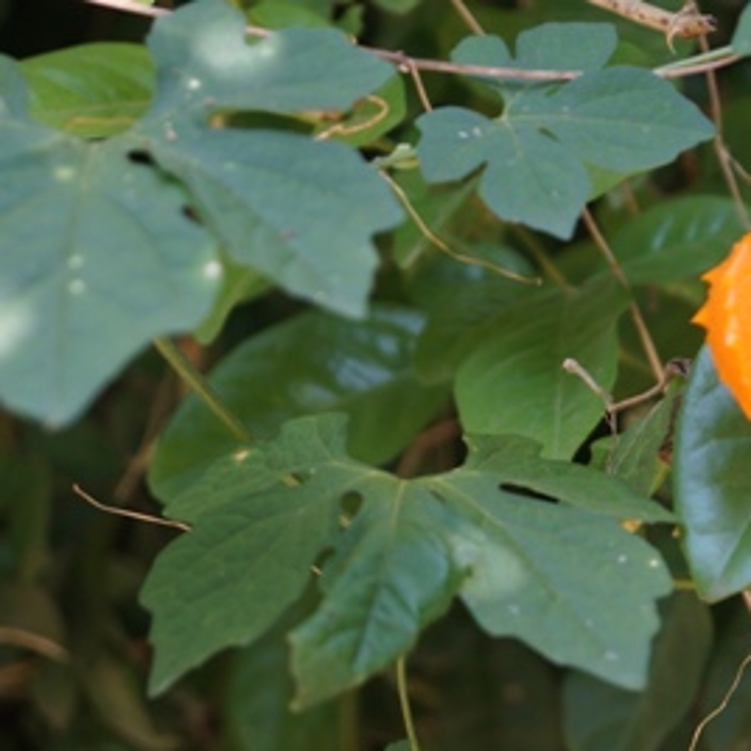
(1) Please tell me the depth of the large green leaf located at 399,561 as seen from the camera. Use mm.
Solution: 498 mm
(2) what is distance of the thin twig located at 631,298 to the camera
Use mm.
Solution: 694 mm
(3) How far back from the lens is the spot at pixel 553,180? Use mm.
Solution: 518 mm
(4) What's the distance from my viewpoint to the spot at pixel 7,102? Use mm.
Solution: 514 mm
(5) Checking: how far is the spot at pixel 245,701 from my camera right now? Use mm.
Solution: 906 mm
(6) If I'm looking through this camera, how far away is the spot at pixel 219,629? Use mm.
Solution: 496 mm
